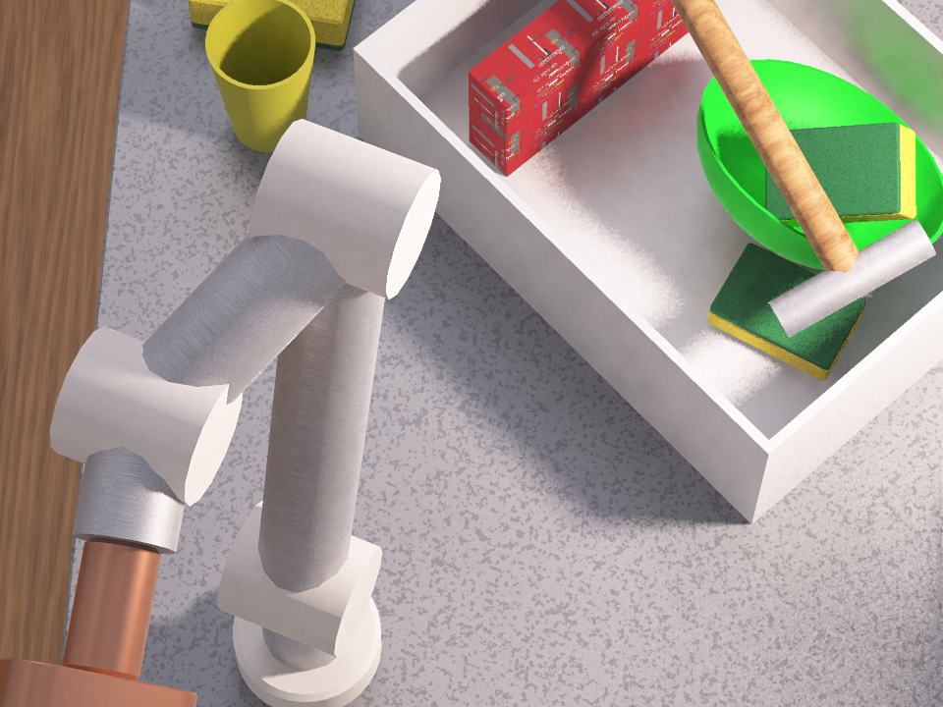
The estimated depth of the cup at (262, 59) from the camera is 2.12 m.
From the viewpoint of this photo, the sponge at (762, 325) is 2.05 m away.
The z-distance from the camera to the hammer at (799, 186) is 1.96 m.
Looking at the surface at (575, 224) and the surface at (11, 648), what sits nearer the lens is the surface at (575, 224).
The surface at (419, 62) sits 2.11 m from the camera.
